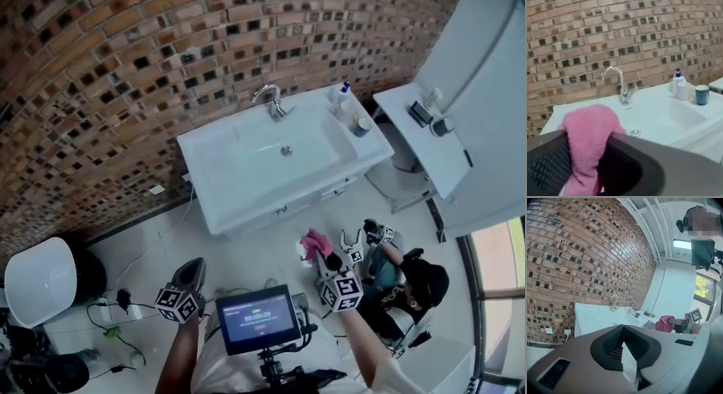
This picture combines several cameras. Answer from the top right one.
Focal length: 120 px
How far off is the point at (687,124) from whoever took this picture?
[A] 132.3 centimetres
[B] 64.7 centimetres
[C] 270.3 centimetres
B
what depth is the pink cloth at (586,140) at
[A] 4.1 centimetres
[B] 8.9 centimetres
B
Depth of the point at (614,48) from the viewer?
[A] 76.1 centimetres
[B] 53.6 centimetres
A
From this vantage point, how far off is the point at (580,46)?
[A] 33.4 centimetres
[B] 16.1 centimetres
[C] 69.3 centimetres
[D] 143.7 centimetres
C
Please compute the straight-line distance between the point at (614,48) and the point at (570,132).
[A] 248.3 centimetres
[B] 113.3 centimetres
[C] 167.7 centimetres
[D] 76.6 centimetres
D
